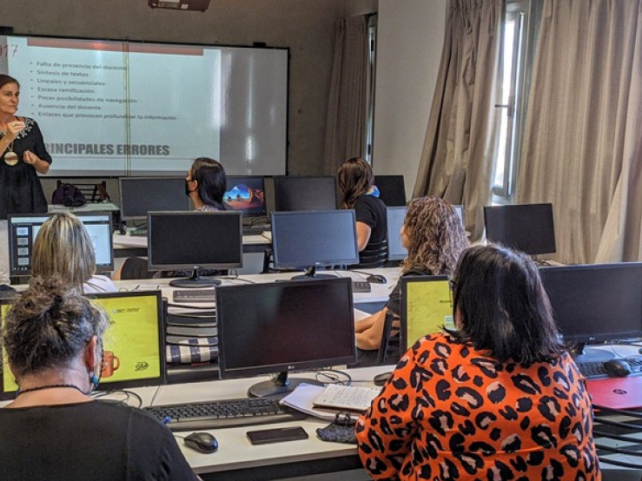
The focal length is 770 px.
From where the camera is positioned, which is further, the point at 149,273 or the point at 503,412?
the point at 149,273

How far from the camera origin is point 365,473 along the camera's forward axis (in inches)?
97.1

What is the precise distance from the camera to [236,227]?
13.2 feet

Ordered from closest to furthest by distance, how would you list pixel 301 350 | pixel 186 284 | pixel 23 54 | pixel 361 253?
pixel 301 350 < pixel 186 284 < pixel 361 253 < pixel 23 54

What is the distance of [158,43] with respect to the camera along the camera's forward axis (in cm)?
771

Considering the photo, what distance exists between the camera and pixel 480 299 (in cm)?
184

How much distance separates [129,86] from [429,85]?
313 centimetres

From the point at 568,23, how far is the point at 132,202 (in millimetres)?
3014

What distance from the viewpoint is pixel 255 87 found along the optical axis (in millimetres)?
8181

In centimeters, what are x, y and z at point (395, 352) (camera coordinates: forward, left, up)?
(343, -34, -51)

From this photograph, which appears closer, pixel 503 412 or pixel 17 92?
pixel 503 412

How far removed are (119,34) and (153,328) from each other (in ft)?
19.1

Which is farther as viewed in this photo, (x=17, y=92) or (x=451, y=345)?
(x=17, y=92)

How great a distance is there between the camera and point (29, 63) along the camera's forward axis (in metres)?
7.36

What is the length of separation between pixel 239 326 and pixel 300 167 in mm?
6191

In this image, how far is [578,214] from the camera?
4587 mm

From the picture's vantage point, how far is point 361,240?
4.67 m

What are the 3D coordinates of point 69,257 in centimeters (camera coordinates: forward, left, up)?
(276, 90, -6)

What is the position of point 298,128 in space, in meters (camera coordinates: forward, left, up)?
(8.53, 0.25, 1.25)

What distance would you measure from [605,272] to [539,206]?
1697 millimetres

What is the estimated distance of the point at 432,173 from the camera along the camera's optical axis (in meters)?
6.18

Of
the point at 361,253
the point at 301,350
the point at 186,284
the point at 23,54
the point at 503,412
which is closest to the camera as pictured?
the point at 503,412

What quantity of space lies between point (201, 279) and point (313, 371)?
1389 millimetres
